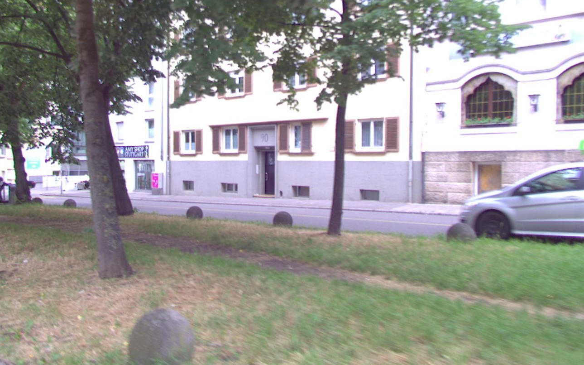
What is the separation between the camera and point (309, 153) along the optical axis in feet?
69.9

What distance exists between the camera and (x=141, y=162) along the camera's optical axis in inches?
1276

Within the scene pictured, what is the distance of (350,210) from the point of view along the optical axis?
1737cm

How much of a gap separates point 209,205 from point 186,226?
11168 mm

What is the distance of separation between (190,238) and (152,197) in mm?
19955

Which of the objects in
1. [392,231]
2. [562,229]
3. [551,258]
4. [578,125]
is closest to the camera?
[551,258]

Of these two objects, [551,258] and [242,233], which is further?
[242,233]

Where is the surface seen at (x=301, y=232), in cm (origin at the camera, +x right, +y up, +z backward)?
(18, -102, -967)

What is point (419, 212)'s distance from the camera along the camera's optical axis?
15.9m

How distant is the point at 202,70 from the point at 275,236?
4419mm

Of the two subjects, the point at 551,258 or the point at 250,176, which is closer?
the point at 551,258

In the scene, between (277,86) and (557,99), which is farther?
(277,86)

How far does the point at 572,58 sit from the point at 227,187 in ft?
55.0

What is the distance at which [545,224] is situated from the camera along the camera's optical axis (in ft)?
30.2

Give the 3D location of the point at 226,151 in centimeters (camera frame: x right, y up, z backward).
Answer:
(-365, 165, -2481)

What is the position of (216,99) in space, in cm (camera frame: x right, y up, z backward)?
(-428, 451, -2504)

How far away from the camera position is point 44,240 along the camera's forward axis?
27.3 ft

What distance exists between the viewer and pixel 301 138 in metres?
21.7

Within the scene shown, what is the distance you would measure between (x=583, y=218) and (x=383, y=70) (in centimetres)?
467

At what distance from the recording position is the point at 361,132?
20.1m

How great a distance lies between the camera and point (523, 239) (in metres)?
8.29

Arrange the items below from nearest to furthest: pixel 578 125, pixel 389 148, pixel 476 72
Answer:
pixel 578 125, pixel 476 72, pixel 389 148

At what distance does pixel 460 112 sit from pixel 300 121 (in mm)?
7180
